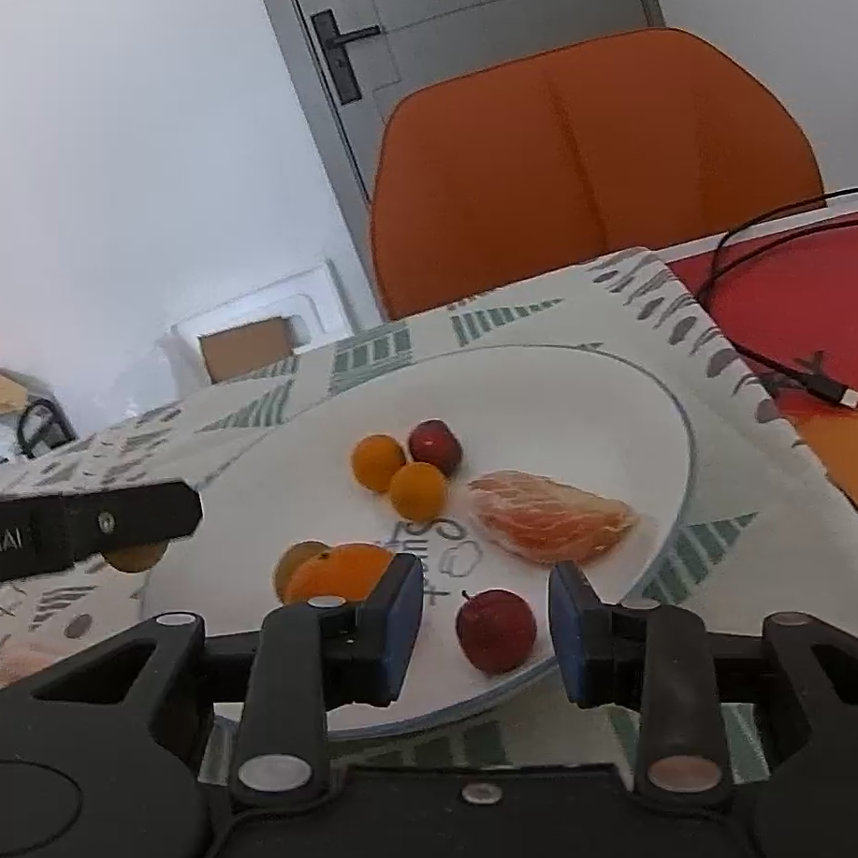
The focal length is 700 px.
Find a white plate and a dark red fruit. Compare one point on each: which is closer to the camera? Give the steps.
White plate: at (584, 418), depth ≈ 27.1 cm
Dark red fruit: at (496, 621), depth ≈ 19.2 cm
Depths: 19.2 < 27.1
Closer: dark red fruit
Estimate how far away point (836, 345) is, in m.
0.31
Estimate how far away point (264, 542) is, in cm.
27.7
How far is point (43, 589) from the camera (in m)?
0.32
